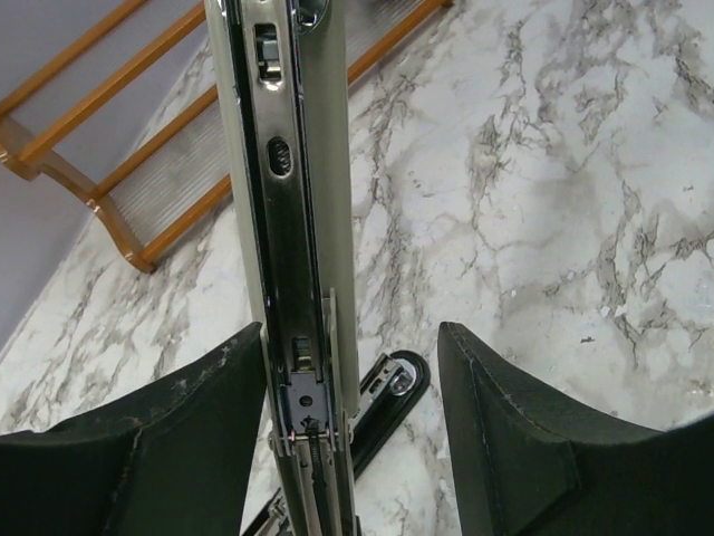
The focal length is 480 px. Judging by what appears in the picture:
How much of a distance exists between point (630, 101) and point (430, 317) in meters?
0.271

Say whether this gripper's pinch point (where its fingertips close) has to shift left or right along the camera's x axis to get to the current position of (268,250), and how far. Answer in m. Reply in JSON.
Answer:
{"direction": "left", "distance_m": 0.023}

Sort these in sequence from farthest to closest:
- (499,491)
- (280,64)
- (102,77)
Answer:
(102,77), (280,64), (499,491)

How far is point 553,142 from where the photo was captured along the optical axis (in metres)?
0.434

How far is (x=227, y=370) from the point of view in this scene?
0.107 meters

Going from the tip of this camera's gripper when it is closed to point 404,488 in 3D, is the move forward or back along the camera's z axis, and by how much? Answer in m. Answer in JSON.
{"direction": "forward", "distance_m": 0.187}

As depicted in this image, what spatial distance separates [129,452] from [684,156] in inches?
17.64

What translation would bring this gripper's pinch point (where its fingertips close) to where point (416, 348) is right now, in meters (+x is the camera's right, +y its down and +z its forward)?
(0.048, 0.044, 0.236)

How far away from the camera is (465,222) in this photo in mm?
427

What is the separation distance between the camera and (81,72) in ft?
1.791

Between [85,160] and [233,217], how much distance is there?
245mm

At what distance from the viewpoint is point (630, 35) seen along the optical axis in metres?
0.463

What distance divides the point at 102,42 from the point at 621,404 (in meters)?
0.614

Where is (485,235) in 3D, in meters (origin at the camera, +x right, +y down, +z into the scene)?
(0.112, -0.028, 0.413)

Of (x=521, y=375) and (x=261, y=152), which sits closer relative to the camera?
(x=521, y=375)

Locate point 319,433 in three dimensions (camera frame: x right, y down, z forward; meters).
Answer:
(-0.011, 0.049, 0.144)

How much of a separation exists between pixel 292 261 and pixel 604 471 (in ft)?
0.307

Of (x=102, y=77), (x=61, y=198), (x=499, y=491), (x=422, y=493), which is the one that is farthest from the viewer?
(x=61, y=198)

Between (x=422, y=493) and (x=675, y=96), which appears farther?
(x=675, y=96)

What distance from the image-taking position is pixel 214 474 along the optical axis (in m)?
0.099

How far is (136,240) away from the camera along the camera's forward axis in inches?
22.40

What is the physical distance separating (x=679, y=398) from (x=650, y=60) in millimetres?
319

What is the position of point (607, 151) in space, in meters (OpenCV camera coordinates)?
(0.218, -0.101, 0.409)

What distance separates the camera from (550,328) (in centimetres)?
35.2

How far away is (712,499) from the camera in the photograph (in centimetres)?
3.6

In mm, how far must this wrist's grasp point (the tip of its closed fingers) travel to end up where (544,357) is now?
242

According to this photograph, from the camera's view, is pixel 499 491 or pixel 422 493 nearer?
pixel 499 491
